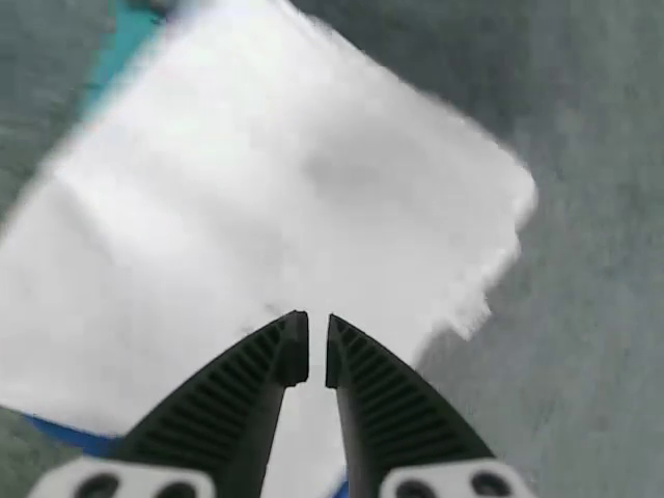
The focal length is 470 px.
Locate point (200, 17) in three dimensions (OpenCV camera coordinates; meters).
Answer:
(-0.060, -0.099, 0.199)

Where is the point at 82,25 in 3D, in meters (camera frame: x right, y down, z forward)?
(-0.108, -0.094, 0.195)

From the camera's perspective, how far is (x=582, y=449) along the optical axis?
0.280 metres

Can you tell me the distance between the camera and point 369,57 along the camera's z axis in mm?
218

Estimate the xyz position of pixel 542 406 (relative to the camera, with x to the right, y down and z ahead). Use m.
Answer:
(0.114, 0.090, 0.269)

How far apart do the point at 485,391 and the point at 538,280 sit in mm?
68

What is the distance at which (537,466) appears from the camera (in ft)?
0.907

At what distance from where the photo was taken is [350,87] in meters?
0.213

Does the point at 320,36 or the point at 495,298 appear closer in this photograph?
the point at 320,36

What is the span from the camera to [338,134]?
214 mm

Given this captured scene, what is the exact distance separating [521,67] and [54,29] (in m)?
0.212

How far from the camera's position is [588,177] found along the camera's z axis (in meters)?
0.249

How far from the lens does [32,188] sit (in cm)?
20.0

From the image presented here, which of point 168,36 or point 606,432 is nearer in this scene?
point 168,36

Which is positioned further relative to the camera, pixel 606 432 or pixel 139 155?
pixel 606 432

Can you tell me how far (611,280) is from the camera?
26.1cm

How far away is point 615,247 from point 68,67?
0.282 m

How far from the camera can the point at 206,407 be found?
0.306 feet

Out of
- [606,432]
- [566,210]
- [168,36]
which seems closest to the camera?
[168,36]

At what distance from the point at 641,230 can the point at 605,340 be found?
2.55 inches

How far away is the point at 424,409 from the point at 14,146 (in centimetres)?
20.1

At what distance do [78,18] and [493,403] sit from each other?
0.276m

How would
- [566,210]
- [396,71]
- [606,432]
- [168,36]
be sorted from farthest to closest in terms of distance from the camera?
[606,432]
[566,210]
[396,71]
[168,36]
